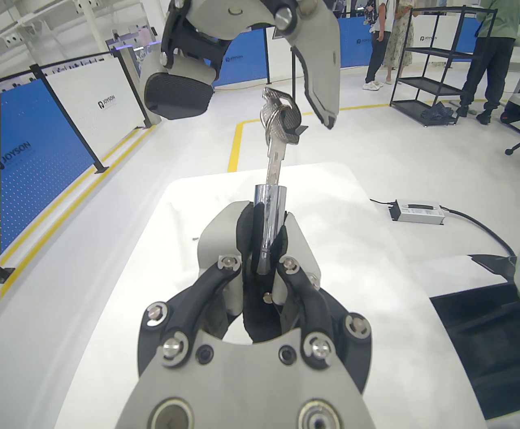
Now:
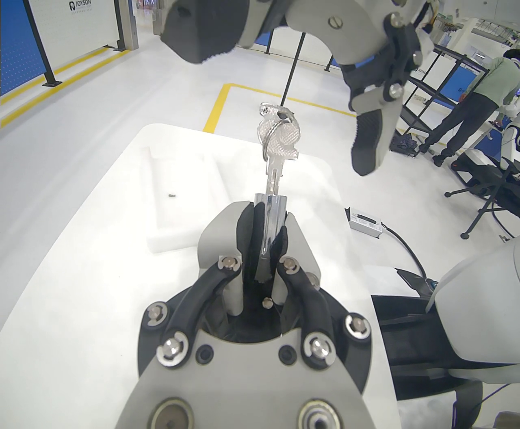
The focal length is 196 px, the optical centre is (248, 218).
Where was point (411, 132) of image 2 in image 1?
[441, 100]
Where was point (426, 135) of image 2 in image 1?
[458, 97]
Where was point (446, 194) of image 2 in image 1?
[507, 152]
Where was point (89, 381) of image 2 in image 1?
hidden
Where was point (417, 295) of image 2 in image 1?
[504, 280]
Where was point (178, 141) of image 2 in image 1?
[196, 188]
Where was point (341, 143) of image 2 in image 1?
[365, 137]
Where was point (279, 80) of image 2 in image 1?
hidden
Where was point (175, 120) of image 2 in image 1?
[202, 169]
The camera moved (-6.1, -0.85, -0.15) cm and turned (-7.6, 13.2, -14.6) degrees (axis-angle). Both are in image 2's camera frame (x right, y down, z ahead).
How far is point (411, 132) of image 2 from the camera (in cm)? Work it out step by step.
Match in image 1: (441, 100)
Lens distortion: too large to triangulate
Depth by eye ~ 281.0 cm
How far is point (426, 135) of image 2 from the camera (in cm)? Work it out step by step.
Match in image 1: (458, 97)
Lens distortion: too large to triangulate
Depth by eye ~ 284.9 cm
